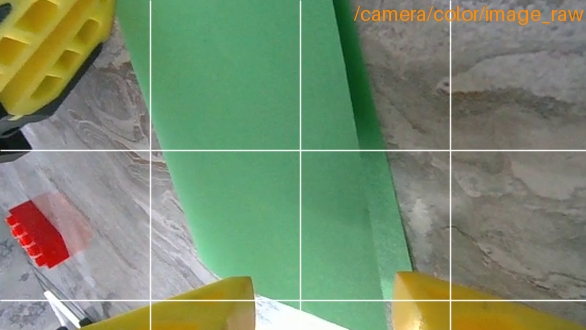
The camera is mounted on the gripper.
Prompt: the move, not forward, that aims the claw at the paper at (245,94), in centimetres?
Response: 2.2 left and 3.3 up

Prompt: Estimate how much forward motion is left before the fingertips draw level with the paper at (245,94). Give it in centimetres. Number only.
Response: 4.2

